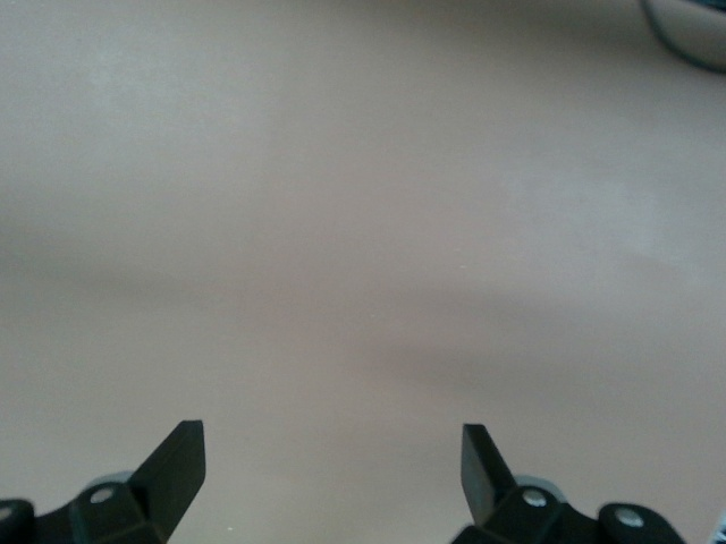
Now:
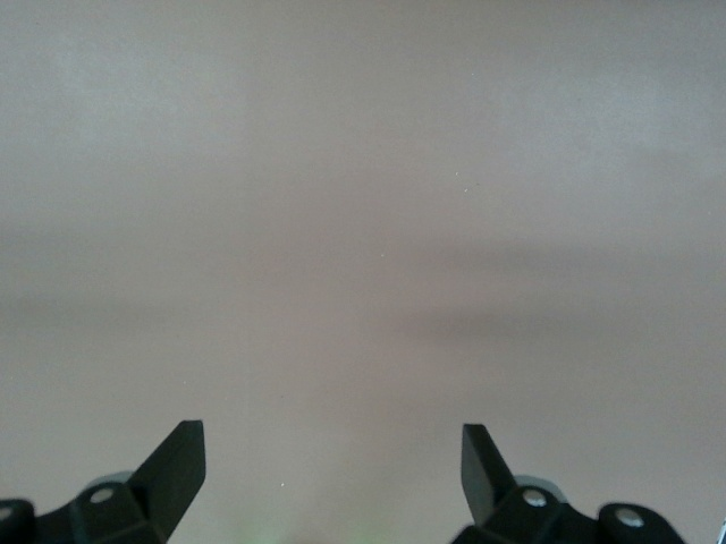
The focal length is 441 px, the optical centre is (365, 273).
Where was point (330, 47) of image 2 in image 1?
[357, 113]
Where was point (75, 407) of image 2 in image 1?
[32, 419]
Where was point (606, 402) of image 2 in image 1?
[569, 495]
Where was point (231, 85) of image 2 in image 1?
[256, 131]
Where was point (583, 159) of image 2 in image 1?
[579, 256]
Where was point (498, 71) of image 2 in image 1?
[511, 163]
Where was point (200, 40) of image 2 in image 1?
[234, 85]
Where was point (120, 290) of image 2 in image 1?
[106, 309]
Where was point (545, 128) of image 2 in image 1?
[547, 222]
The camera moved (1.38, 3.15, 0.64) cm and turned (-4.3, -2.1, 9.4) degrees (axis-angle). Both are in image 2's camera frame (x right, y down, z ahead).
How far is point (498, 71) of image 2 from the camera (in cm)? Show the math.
In image 1: (511, 163)
Lens distortion: small
Without the rotation = (511, 163) rotated by (4.3, 2.1, -9.4) degrees = (509, 101)
Disparity in y = 101 − 71 = 30 px
Pixels from centre = 101 − 273 = -172 px
Depth = (focal length × move down − pixels from centre × move ahead) ÷ disparity = (441 × 3.15 − (-172) × 0.64) ÷ 30 = (1389.15 − (-110.08)) ÷ 30 = 1499.23 ÷ 30 = 50.0 cm
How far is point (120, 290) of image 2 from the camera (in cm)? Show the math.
In image 1: (106, 309)
Lens distortion: small
Without the rotation = (106, 309) rotated by (4.3, 2.1, -9.4) degrees = (135, 315)
Disparity in y = 315 − 290 = 25 px
Pixels from centre = 315 − 273 = 42 px
Depth = (focal length × move down − pixels from centre × move ahead) ÷ disparity = (441 × 3.15 − 42 × 0.64) ÷ 25 = (1389.15 − 26.88) ÷ 25 = 1362.27 ÷ 25 = 54.5 cm
